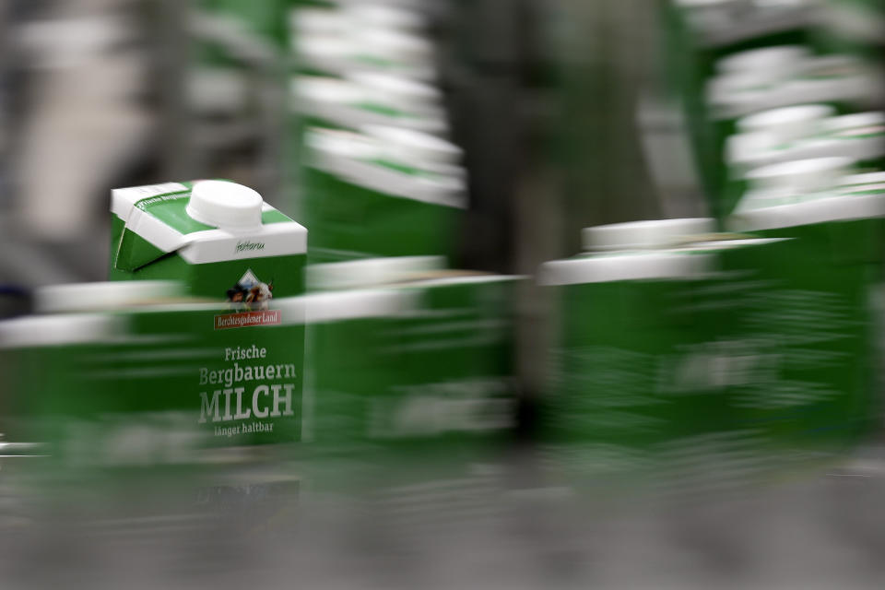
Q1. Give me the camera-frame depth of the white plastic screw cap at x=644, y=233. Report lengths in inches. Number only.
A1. 17.1

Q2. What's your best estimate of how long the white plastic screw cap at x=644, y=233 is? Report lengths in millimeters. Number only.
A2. 38

